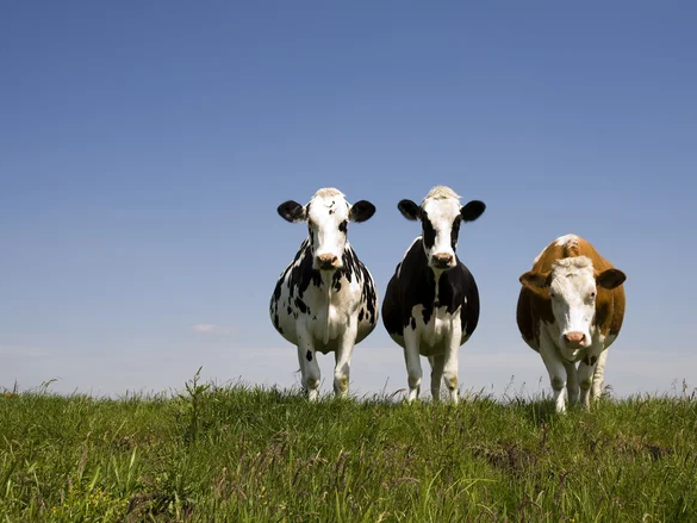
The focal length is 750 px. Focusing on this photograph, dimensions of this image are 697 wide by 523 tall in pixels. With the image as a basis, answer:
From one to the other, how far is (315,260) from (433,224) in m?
1.71

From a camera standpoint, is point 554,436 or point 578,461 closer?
point 578,461

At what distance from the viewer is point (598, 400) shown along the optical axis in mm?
10567

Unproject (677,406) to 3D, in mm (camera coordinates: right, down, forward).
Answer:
(4333, 1915, 9934)

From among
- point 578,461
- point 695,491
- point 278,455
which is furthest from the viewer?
point 578,461

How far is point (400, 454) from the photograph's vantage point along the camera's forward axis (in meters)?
6.76

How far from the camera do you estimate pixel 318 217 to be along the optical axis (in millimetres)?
10618

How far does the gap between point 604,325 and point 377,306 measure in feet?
11.5

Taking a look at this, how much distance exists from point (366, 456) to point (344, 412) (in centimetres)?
273

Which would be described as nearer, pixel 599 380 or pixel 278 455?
pixel 278 455

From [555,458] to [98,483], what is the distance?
4.45m

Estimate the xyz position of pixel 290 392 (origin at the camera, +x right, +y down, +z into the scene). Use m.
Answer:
(-0.72, 1.62, 9.31)

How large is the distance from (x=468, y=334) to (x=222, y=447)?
5941mm

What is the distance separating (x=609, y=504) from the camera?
488cm

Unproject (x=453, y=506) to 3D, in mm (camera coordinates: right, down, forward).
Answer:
(645, 1509, 4636)

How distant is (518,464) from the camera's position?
7.26m

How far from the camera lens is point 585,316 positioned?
9.96m

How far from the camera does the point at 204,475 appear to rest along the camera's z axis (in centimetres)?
493

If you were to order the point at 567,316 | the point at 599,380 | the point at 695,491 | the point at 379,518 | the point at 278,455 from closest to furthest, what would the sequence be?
the point at 379,518, the point at 278,455, the point at 695,491, the point at 567,316, the point at 599,380

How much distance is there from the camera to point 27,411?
917 centimetres

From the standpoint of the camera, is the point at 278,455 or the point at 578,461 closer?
the point at 278,455

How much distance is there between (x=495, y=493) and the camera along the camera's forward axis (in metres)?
5.73

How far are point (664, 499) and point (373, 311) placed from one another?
687 centimetres
